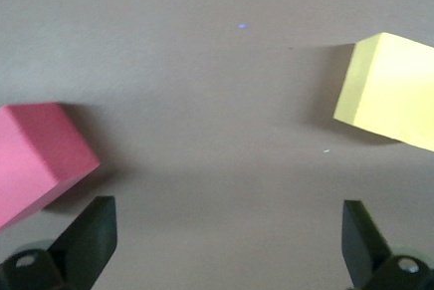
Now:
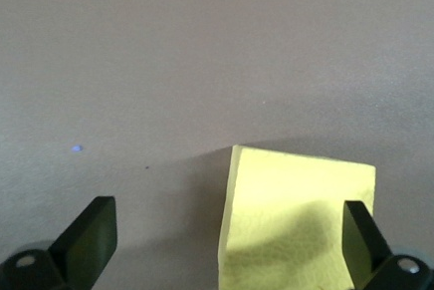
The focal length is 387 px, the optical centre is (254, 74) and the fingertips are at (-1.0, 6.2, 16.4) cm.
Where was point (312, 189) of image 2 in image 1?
[425, 78]
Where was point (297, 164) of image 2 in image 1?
[420, 53]
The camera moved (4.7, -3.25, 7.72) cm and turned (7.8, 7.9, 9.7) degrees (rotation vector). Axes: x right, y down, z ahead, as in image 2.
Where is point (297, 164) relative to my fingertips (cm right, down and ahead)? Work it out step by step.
In image 1: (420, 53)
Lens distortion: small
With the camera's turn undone = (420, 53) rotated by (-7.8, -7.9, -9.7) degrees = (359, 83)
Disparity in y = 83 - 164 = -81 px
Pixels from centre = 83 - 74 = 9 px
Depth = (focal length * move down - pixels from centre * move ahead) / disparity = (387 * (-3.25) - 9 * 7.72) / (-81) = (-1257.75 - 69.48) / (-81) = -1327.23 / (-81) = 16.4 cm
Right of the camera = (x - centre x) * depth / focal length = (297 - 254) * 16.4 / 387 = 1.8 cm
Down from the camera = (y - centre y) * depth / focal length = (164 - 74) * 16.4 / 387 = 3.8 cm
Offset = (right, down, depth) - fingertips = (1.8, 3.8, 16.4) - (-1.0, 6.2, 16.4) = (2.8, -2.4, 0.0) cm
Between the fingers? no
